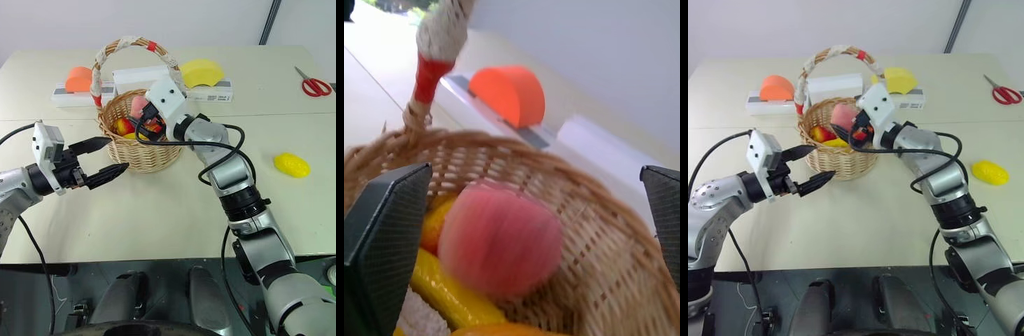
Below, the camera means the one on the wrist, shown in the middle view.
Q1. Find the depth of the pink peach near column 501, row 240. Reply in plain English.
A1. I'd estimate 17.4 cm.

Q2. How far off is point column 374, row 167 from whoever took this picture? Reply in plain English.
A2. About 17.7 cm.

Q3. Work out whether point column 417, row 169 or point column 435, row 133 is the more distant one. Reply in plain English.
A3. Point column 435, row 133, by depth.

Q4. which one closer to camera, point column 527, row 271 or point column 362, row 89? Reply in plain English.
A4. Point column 527, row 271, it seems.

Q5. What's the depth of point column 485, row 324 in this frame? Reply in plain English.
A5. Roughly 15.6 cm.

